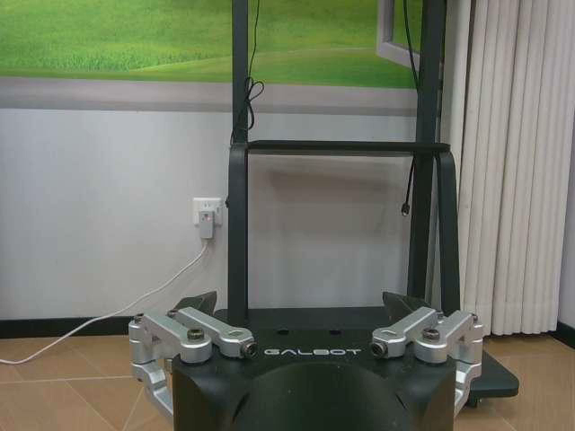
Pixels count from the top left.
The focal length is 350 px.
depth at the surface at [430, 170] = 96.1 cm
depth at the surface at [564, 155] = 99.7 cm
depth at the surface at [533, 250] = 102.3 cm
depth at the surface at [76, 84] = 97.7 cm
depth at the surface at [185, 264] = 107.8 cm
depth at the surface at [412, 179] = 103.9 cm
